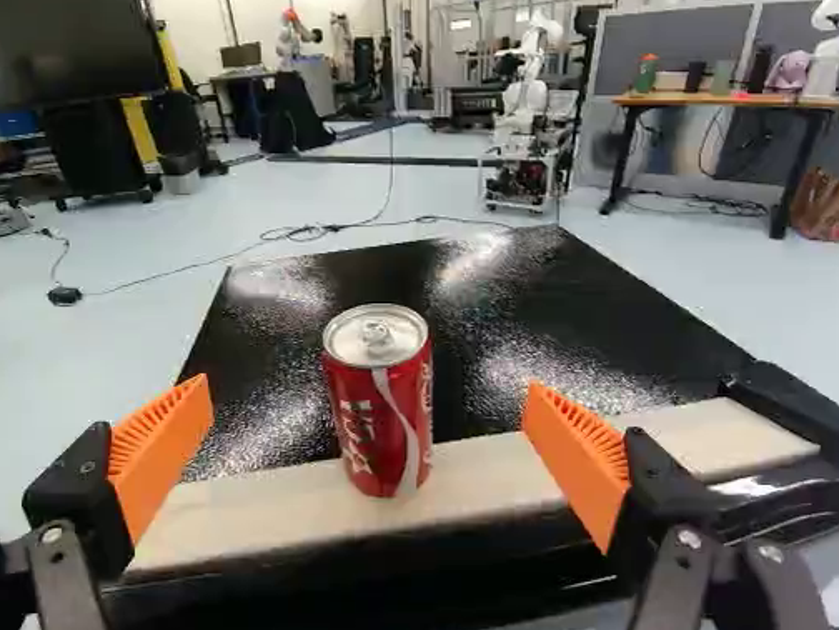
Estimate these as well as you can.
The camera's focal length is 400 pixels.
Query: I need the width of the red can.
Result: ~0.053 m
Query: From end to end, how long is the red can?
Result: ~0.114 m
